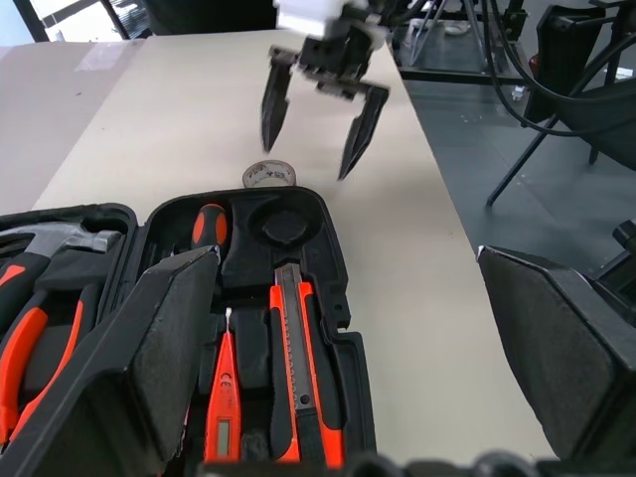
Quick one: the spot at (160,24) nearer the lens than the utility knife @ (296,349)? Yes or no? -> no
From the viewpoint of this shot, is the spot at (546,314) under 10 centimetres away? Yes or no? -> yes
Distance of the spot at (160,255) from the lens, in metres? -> 0.287 metres
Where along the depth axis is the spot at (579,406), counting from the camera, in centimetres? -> 6.5 centimetres
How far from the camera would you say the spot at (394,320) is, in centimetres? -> 26.3 centimetres
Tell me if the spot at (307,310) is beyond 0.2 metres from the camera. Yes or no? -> yes
